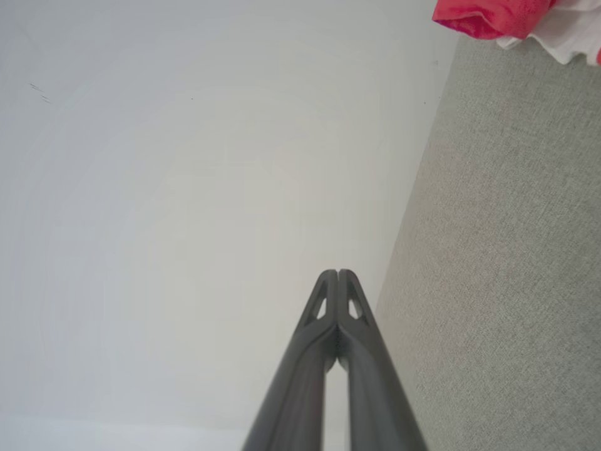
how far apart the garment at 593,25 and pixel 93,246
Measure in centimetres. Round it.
79 cm.
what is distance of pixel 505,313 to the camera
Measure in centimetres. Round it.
18 cm.
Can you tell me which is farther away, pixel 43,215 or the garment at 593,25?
Pixel 43,215.
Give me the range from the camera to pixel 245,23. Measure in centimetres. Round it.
49 cm.
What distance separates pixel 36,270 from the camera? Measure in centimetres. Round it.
69 cm.
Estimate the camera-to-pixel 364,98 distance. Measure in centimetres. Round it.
54 cm.
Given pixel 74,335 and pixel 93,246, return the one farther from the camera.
Pixel 74,335.
